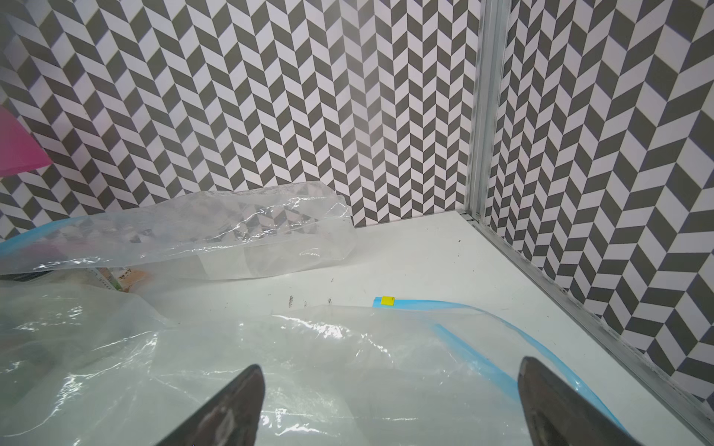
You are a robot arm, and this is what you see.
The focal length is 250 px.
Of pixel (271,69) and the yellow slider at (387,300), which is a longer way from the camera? pixel (271,69)
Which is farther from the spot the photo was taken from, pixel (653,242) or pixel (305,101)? pixel (305,101)
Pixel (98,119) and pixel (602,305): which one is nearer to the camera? pixel (602,305)
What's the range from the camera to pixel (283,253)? 36.1 cm
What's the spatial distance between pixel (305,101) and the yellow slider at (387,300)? 32.0 cm
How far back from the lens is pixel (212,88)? 37.8 cm
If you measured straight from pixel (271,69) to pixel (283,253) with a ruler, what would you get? 26.1 cm
